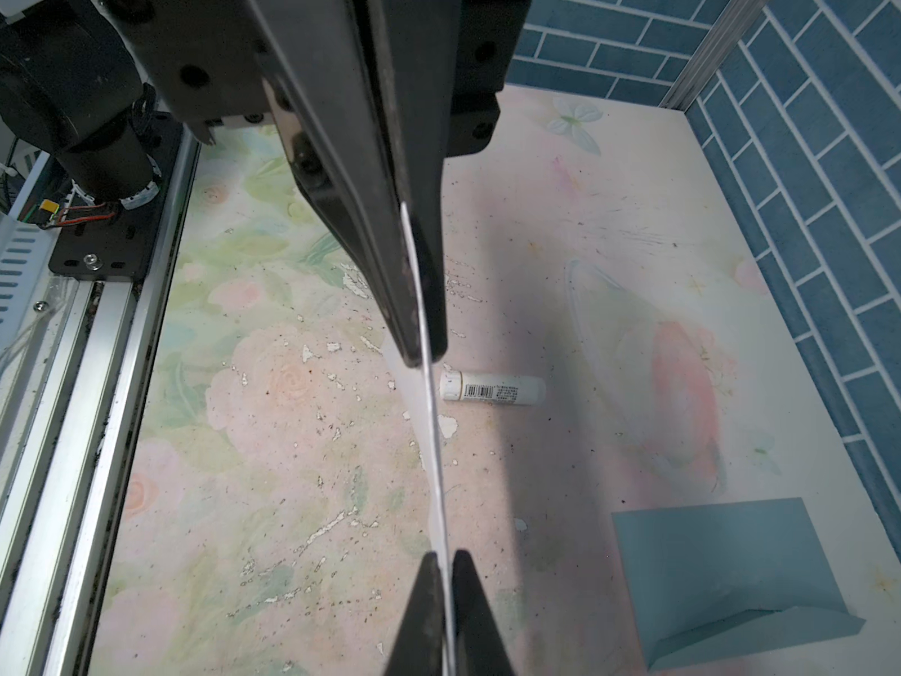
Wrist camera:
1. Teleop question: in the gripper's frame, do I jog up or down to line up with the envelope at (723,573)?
down
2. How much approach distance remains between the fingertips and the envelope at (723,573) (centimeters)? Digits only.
16.2
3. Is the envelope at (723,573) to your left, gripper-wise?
Nope.
